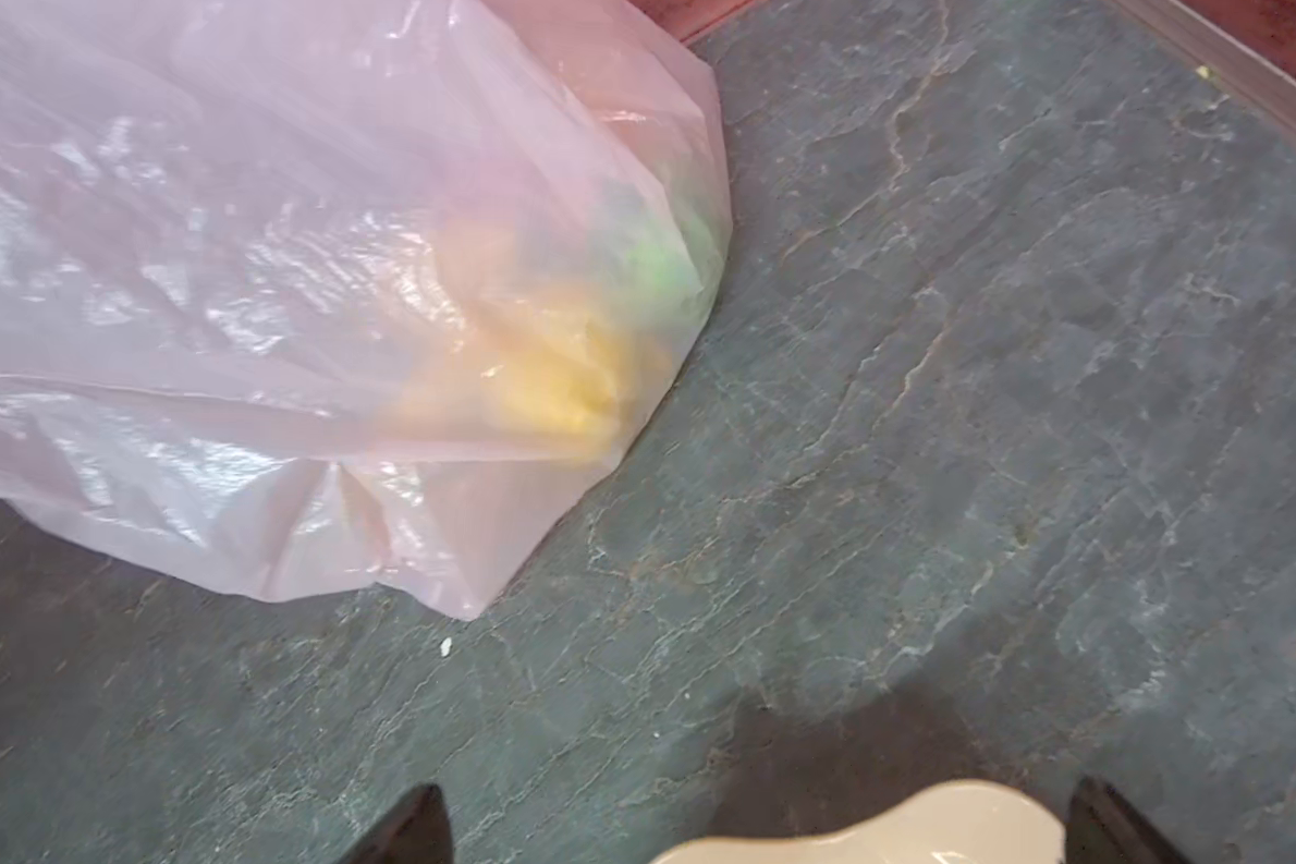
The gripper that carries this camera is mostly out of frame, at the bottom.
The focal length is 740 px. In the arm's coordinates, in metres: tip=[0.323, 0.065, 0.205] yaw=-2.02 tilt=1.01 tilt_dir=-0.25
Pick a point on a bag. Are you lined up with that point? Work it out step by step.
Bag: pixel (261, 187)
Where the gripper would land if it went straight down: (886, 844)
Offset right in the picture ~ -0.170 m
Offset up in the picture ~ 0.178 m
Picture right, in the arm's axes = (cos(yaw), sin(yaw)) = (cos(-2.02), sin(-2.02)) = (-0.434, -0.901)
Picture up, in the arm's axes = (-sin(yaw), cos(yaw)) = (0.901, -0.434)
Move = offset right * picture right + offset up * picture up = -0.170 * (-0.434, -0.901) + 0.178 * (0.901, -0.434) = (0.234, 0.076) m
Goal = tip + move = (0.323, 0.065) + (0.234, 0.076) = (0.557, 0.141) m
Length of the move = sqrt(0.234**2 + 0.076**2) = 0.246 m
Lined up (within 0.02 m)? 0.246 >= 0.02, so no
